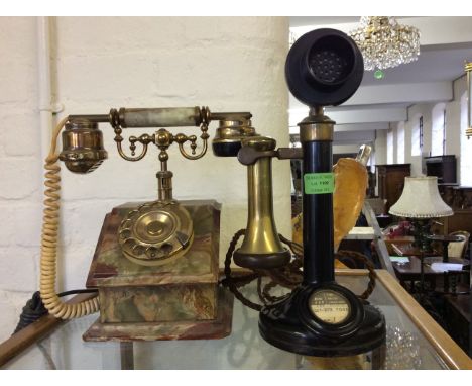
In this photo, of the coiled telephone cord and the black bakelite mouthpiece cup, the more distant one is the coiled telephone cord.
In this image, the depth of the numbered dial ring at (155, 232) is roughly 67.3cm.
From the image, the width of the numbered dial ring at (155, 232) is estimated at 7.6cm.
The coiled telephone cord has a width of 1.5cm.
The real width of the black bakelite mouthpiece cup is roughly 7.4cm.
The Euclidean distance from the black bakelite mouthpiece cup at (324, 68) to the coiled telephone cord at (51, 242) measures 34.4cm.
